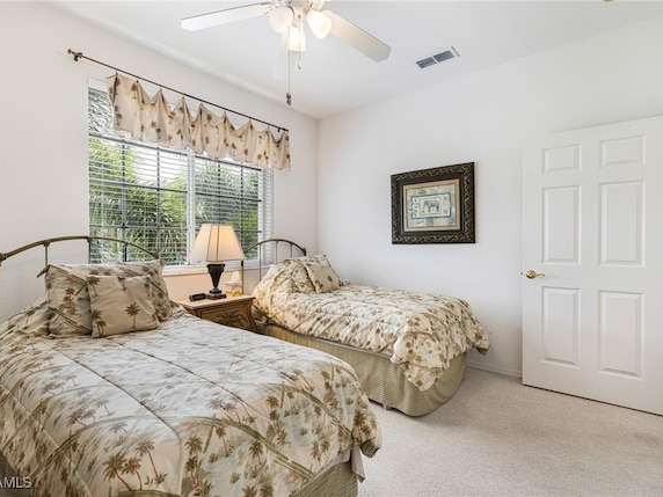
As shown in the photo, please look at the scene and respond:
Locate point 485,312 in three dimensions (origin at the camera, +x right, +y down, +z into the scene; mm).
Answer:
(1496, 623, 3353)

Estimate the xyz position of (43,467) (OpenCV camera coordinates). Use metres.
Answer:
(-0.89, 0.68, 1.02)

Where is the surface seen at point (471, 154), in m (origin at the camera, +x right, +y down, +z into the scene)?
(1.39, -0.94, 3.43)

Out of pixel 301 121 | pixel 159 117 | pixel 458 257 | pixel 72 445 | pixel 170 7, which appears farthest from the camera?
pixel 301 121

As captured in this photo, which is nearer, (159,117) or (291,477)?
(291,477)

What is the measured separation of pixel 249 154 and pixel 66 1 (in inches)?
69.8

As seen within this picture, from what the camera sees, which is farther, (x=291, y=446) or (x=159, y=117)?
(x=159, y=117)

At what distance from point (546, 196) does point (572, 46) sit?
50.3 inches

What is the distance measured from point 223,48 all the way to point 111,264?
2001mm

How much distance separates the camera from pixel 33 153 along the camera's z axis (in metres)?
2.25

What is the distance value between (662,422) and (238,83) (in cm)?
449

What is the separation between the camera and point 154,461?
87 cm

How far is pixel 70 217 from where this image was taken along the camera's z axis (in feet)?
7.98

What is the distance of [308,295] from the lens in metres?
3.22

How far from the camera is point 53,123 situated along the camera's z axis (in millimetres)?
2354

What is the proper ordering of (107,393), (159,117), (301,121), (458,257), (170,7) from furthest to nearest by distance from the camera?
(301,121) > (458,257) > (159,117) > (170,7) > (107,393)

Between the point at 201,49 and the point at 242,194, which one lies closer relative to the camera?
the point at 201,49

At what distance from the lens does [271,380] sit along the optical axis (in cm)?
129

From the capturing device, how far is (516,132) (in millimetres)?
3177

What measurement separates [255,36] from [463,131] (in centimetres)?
215

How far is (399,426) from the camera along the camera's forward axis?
231 cm

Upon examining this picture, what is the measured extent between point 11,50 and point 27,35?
0.53 ft

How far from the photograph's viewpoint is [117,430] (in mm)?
952
